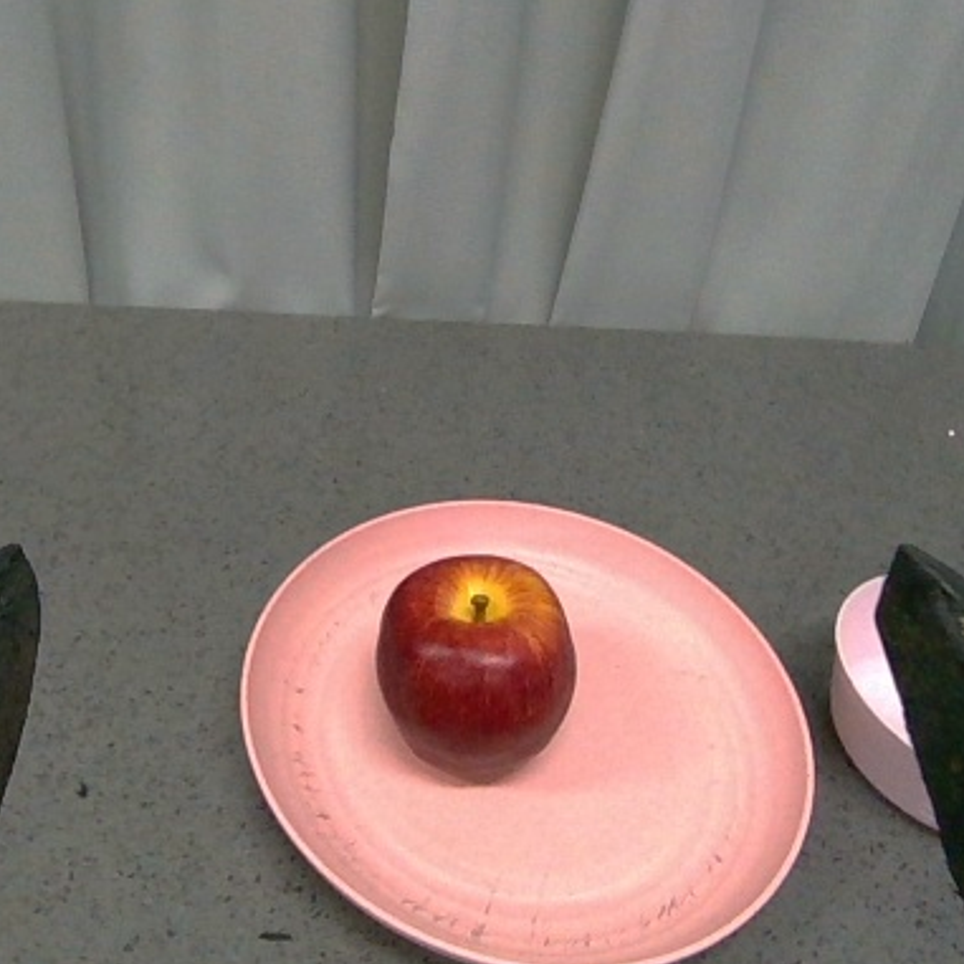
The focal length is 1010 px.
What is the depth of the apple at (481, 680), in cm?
37.7
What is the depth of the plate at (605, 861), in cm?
38.5
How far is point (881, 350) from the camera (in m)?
0.729
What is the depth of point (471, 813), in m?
0.389
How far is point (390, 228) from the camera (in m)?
0.678
